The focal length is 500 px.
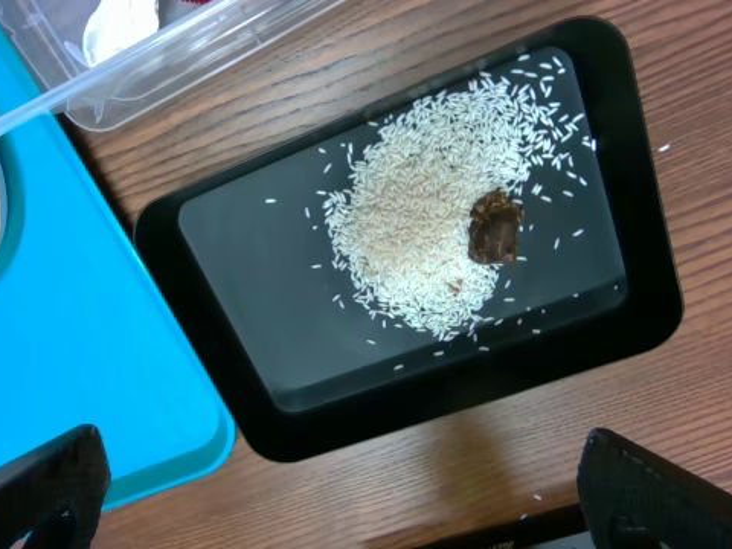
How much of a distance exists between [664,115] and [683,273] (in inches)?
3.96

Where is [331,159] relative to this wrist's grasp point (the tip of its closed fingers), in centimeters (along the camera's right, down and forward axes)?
(-1.5, -10.2, 19.7)

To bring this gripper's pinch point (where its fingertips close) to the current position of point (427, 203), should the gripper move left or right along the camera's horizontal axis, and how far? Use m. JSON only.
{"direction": "right", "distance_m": 0.042}

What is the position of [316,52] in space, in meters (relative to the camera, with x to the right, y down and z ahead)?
(-0.028, -0.124, 0.274)

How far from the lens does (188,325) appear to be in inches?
11.95

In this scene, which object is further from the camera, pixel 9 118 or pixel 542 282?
pixel 542 282

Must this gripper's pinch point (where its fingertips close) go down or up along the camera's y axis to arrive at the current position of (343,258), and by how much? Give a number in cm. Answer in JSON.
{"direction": "up", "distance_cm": 4.5}

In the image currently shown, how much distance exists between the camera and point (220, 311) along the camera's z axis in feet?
1.066

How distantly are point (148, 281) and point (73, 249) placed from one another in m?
0.052

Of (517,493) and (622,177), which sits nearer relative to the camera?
(622,177)

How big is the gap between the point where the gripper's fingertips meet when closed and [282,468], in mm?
306

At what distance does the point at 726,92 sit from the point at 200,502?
447mm

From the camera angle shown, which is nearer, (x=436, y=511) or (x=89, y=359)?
(x=89, y=359)

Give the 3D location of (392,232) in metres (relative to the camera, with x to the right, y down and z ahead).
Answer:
(0.016, -0.026, 0.305)

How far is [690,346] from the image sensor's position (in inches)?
13.30

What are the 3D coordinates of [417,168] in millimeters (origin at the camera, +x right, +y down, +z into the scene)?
(30, -62, 292)

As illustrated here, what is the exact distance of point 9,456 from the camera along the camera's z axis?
0.368 meters

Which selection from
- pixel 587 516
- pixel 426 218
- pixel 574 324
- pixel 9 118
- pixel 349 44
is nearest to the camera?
pixel 587 516

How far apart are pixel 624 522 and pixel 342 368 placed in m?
0.266

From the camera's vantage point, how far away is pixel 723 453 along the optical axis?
0.368 m

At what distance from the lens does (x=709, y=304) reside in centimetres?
32.7

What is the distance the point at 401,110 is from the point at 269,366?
0.190m

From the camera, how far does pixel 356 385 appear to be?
0.347m

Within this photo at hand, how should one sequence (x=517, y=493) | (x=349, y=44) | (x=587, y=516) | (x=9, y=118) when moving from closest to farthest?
(x=587, y=516) → (x=9, y=118) → (x=349, y=44) → (x=517, y=493)

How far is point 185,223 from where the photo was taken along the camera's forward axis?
305 mm

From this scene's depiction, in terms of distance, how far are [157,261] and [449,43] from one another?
21.0cm

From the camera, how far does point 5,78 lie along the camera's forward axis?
0.274 meters
